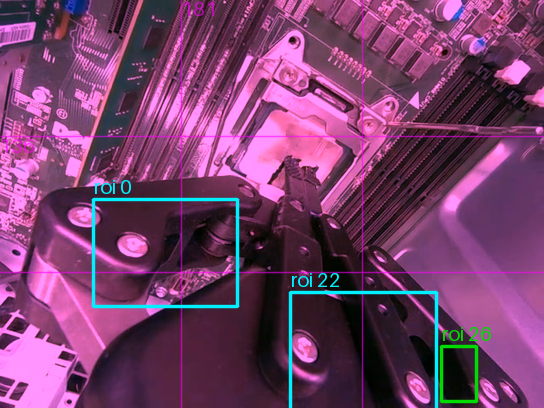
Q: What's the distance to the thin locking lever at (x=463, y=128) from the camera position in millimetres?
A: 162
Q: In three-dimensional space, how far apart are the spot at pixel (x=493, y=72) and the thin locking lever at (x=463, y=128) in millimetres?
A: 26
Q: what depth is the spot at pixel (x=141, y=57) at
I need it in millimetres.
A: 135
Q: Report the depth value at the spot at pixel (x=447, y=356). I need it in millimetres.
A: 90
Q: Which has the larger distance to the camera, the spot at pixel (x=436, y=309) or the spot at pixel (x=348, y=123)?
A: spot at pixel (x=348, y=123)
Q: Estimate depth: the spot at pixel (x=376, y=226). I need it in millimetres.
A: 203
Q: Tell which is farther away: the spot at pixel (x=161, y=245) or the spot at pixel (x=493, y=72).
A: spot at pixel (x=493, y=72)
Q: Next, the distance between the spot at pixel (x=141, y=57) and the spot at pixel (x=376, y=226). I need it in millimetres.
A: 153
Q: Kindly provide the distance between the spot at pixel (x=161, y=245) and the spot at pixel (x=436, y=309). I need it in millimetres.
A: 85
